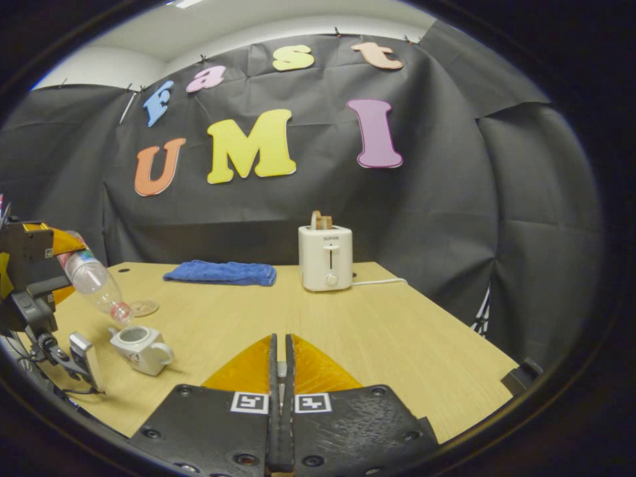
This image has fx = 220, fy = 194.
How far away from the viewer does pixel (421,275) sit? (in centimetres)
roughly 67.3cm

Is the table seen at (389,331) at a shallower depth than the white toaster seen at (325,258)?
yes

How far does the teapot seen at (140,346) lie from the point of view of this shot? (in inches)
roughly 5.6in

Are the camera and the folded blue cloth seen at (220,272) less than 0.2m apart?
no

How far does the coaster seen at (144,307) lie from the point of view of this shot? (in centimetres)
roughly 32.8cm

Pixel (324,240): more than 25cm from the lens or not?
yes

